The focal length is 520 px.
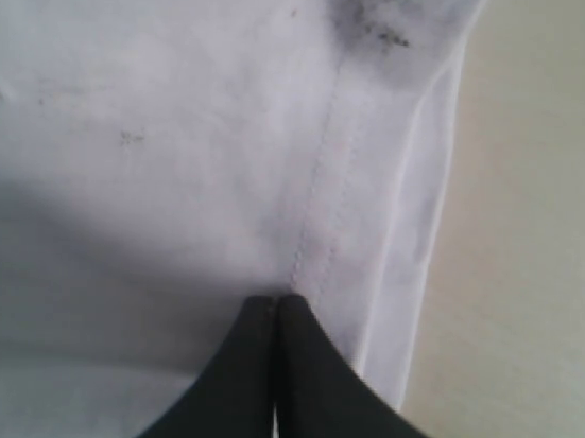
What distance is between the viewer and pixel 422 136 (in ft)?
0.447

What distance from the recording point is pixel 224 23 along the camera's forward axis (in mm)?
121

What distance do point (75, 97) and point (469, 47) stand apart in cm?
9.5

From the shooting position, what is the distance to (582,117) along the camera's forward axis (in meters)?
0.134

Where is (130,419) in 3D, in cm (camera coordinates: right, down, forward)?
(-3.8, 4.7, 12.5)

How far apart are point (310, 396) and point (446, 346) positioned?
0.237 feet

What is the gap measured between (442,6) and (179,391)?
11.2 cm

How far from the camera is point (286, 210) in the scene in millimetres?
129

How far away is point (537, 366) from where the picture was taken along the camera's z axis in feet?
0.464

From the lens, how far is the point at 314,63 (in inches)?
5.00

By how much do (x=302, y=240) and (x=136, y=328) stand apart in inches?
1.75

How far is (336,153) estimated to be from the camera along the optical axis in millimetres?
130

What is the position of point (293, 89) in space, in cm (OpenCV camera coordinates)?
(0.0, -3.2, 12.6)

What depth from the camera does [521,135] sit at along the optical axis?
0.440ft

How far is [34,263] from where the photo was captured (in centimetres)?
11.7

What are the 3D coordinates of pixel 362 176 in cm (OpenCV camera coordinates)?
(1.8, -1.1, 13.2)

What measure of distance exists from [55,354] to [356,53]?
101mm

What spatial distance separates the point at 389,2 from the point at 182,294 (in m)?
0.086
